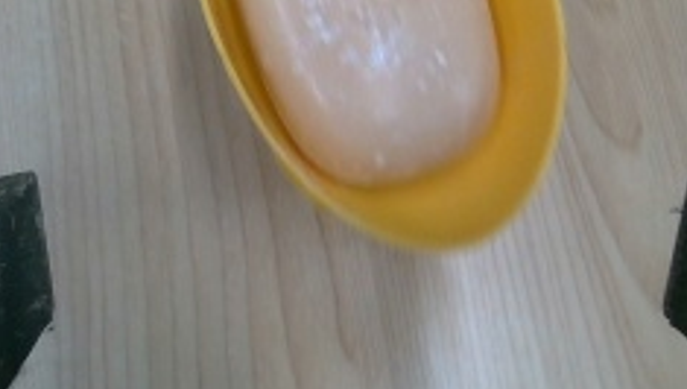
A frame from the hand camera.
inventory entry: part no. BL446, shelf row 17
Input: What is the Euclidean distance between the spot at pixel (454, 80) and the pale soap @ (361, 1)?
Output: 0.027 meters
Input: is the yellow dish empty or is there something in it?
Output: there's something in it
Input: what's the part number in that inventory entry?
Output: BL446
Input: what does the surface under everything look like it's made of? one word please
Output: wood
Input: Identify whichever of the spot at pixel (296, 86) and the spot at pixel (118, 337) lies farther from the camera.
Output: the spot at pixel (118, 337)
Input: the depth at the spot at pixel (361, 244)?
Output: 0.186 meters
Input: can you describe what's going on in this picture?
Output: a yellow oval dish holding a pale, shiny bar that looks like soap sits on a light wood-grain surface. the dish is cut off by the top of the photo, and dark gripper fingers show at the left and right edges.
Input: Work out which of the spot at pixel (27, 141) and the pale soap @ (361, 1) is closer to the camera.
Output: the pale soap @ (361, 1)
